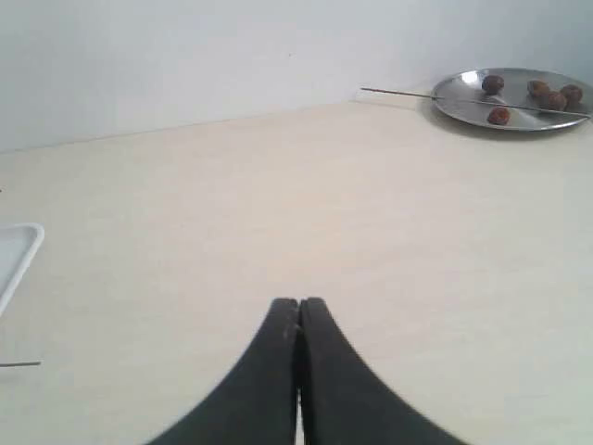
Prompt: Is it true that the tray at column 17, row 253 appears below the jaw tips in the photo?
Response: No.

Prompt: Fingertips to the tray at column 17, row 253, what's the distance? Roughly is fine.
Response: Approximately 39cm.

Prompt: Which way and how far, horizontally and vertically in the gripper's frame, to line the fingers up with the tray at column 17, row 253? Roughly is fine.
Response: 25cm left / 11cm down.

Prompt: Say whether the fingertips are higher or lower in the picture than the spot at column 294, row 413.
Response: Higher.

